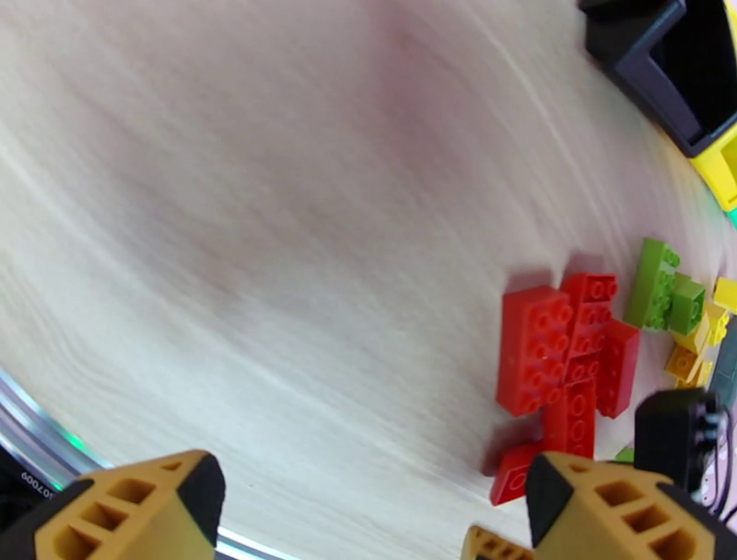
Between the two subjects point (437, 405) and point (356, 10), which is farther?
point (437, 405)

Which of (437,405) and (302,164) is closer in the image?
(302,164)

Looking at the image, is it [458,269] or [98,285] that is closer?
[98,285]

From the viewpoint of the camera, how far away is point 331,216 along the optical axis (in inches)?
5.78

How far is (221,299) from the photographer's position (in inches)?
5.53

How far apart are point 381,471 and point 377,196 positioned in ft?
0.455

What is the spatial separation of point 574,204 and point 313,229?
14.2 centimetres

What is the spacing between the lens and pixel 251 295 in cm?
14.4

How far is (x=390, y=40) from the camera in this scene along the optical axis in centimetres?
13.4

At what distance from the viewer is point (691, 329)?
21.3 centimetres

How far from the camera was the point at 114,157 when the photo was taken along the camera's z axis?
11.2 centimetres

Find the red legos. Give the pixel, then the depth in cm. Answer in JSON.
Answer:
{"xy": [564, 360], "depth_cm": 18.9}

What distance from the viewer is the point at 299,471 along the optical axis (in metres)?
0.172

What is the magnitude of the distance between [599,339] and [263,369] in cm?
18.0

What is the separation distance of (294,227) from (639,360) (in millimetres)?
293

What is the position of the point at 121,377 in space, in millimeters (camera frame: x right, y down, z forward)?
(-104, 38, 132)

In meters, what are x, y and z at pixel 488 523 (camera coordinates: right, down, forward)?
(0.090, 0.180, 0.243)

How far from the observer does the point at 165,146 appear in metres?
0.119
